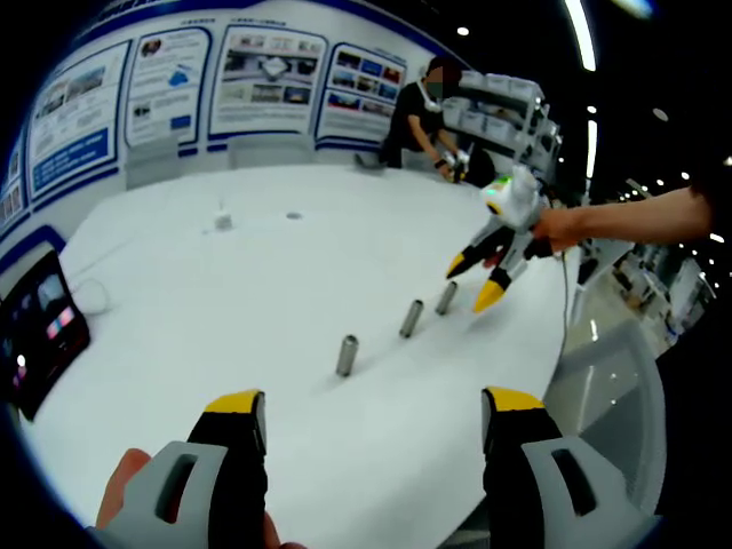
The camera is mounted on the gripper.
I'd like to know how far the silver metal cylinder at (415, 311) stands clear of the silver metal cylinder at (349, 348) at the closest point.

Approx. 8.7 cm

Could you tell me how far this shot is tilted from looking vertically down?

Approx. 56 degrees

